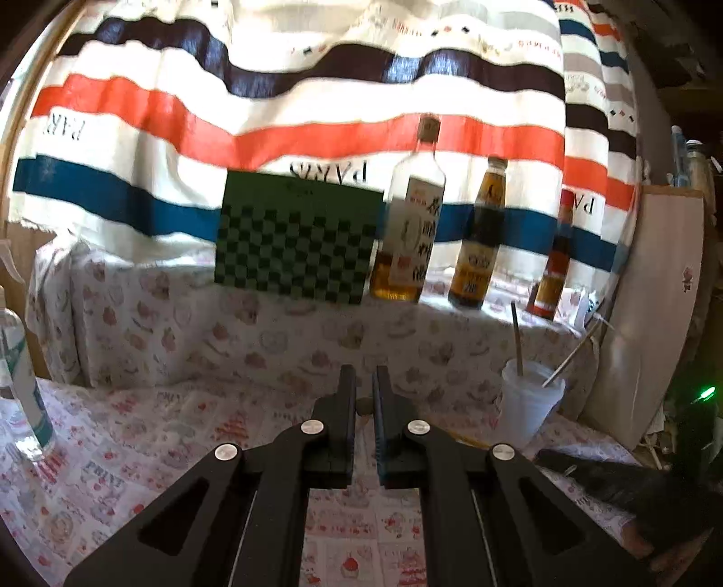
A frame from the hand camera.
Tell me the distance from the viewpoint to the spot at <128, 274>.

0.288m.

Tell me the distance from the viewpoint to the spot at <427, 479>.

0.061m.

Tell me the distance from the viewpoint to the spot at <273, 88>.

0.313m.

